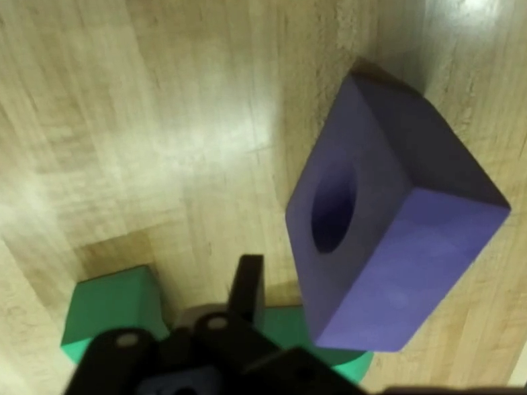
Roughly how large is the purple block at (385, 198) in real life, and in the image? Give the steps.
Real size ≈ 8.7 cm
Edge pixels: (304, 305), (445, 122)
Apparent size = sqrt((445 - 304)^2 + (305 - 122)^2) = 231 px
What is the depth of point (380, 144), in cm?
15.8
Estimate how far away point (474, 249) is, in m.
0.158
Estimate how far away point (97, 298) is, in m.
0.230
